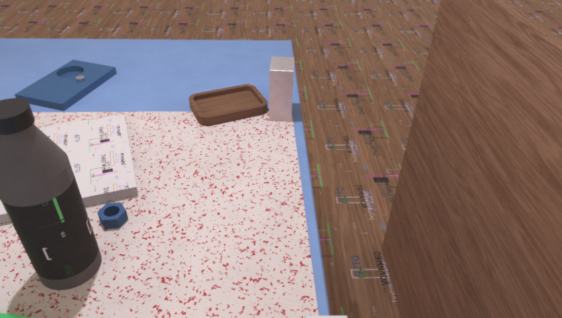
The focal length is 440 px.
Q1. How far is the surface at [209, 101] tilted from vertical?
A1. 88°

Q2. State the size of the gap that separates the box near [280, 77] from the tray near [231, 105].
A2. 0.5 cm

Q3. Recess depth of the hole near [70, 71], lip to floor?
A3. 1.0 cm

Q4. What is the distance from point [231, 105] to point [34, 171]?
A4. 35.9 cm

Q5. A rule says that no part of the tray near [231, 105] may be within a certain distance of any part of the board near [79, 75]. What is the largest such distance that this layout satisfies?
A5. 16.7 cm

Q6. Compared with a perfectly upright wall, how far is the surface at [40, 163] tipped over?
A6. 23°

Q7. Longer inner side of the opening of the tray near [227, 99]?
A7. 9.3 cm

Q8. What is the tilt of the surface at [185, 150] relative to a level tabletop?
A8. 0°

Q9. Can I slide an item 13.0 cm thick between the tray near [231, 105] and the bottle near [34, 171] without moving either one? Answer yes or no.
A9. yes

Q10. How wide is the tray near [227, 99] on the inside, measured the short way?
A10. 6.1 cm

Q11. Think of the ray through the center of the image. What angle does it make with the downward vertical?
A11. 53°

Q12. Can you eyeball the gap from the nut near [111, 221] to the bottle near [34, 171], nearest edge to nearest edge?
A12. 2.3 cm

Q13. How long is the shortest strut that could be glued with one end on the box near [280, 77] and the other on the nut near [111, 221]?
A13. 24.8 cm

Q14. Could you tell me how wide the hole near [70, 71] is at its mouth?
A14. 4.3 cm

